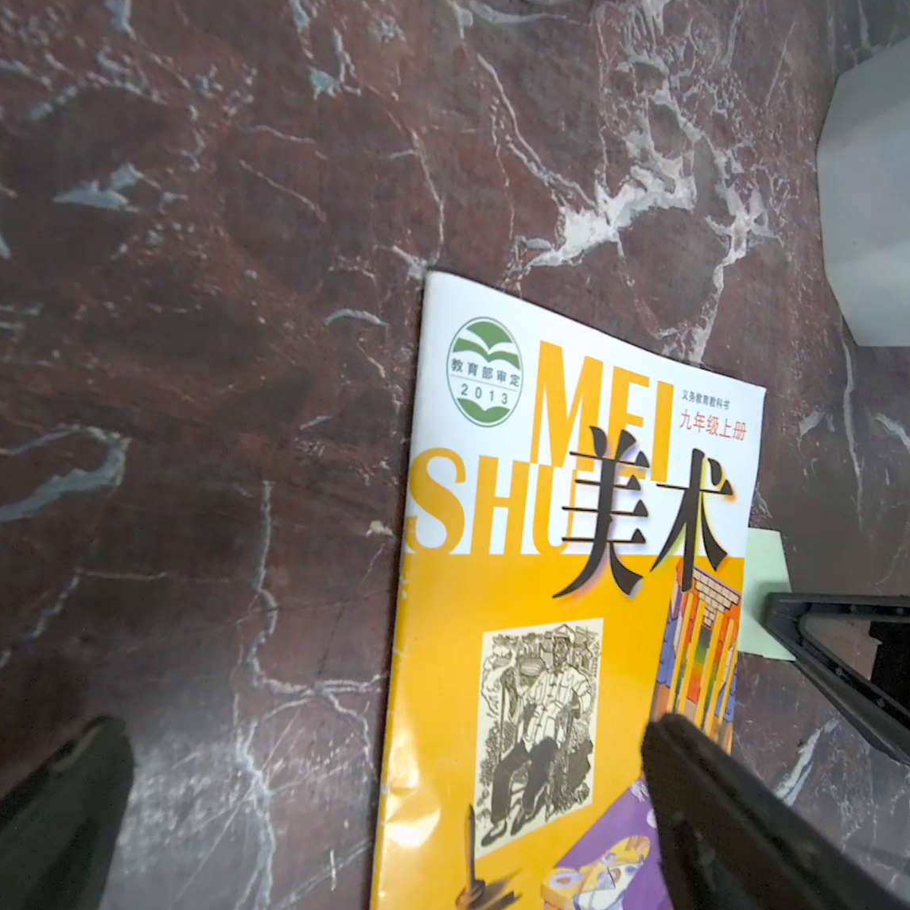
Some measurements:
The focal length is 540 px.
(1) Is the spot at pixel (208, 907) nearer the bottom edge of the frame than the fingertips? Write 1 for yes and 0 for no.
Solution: 1.
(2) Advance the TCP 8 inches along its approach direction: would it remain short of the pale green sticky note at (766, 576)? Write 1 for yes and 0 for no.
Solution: 0
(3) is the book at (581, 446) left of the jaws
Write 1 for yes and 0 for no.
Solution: 0
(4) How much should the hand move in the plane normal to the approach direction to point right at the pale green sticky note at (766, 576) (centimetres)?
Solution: It's 18.8 centimetres right and 9.0 centimetres down.
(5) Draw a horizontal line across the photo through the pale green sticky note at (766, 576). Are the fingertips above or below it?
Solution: The fingertips appear below the pale green sticky note at (766, 576) in the photo.
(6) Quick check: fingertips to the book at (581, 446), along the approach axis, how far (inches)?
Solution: 3.9 inches in the pointing direction.
